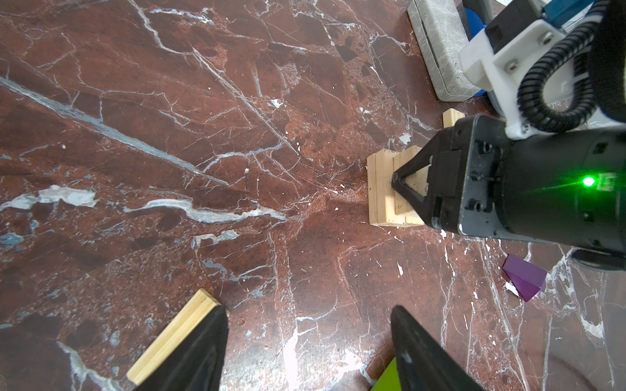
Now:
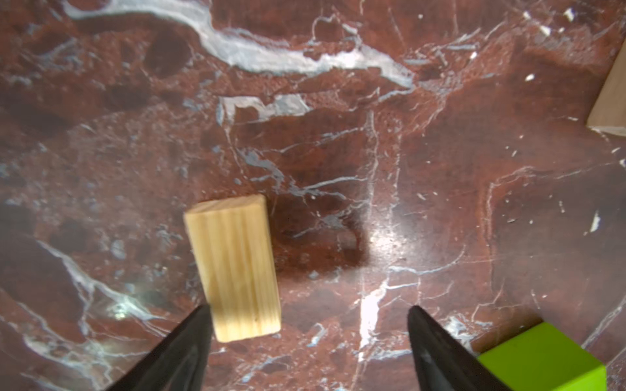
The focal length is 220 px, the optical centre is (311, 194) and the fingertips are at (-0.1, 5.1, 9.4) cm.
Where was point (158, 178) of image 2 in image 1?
[153, 283]
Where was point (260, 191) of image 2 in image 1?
[213, 281]
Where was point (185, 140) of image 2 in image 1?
[172, 259]
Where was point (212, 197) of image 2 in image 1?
[184, 290]
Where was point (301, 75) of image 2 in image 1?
[233, 221]
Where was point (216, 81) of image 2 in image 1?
[192, 229]
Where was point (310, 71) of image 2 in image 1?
[237, 219]
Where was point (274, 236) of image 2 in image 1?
[221, 310]
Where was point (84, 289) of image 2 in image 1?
[77, 380]
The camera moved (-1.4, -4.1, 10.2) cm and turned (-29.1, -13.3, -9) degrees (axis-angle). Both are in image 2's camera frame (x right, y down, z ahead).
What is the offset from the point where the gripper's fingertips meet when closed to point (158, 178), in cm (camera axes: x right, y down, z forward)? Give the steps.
Same point in image 1: (153, 283)
Lens distortion: small
With the camera's turn undone = (153, 283) rotated by (29.1, 13.3, 9) degrees = (223, 145)
Disparity in x = 223 - 158 = 65 px
Pixels from centre = 223 - 311 = -88 px
Depth = (focal length * move right - pixels from centre * move ahead) / disparity = (220 * (-1.4) - (-88) * 10.2) / 65 = (-308 - (-897.6)) / 65 = 589.6 / 65 = 9.1 cm
Right of the camera = (x - centre x) * depth / focal length = (158 - 311) * 9.1 / 220 = -6.3 cm
Down from the camera = (y - centre y) * depth / focal length = (178 - 194) * 9.1 / 220 = -0.7 cm
From the fingertips = (right, down, depth) - fingertips = (-6.3, -0.7, 9.1) - (-0.1, 5.1, 9.4) = (-6.2, -5.8, -0.3) cm
Would the fingertips close on that exact spot? no
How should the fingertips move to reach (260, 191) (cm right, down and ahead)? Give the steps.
Same point in image 1: (213, 281)
Lens distortion: small, but non-square pixels can throw off triangulation
Depth by eye ≈ 9.9 cm
Right of the camera = (x - centre x) * depth / focal length = (260 - 311) * 9.9 / 220 = -2.3 cm
Down from the camera = (y - centre y) * depth / focal length = (191 - 194) * 9.9 / 220 = -0.1 cm
From the fingertips = (right, down, depth) - fingertips = (-2.3, -0.1, 9.9) - (-0.1, 5.1, 9.4) = (-2.2, -5.2, 0.5) cm
Would the fingertips close on that exact spot? no
